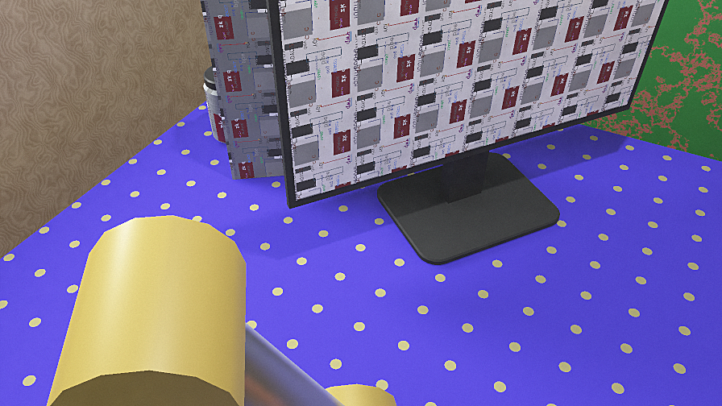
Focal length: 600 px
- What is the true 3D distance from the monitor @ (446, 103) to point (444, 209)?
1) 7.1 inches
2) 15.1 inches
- 1
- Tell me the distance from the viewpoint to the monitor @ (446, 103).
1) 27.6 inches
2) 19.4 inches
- 1
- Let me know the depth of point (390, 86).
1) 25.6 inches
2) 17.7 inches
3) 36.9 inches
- 1
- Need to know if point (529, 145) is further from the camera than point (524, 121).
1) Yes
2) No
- 1
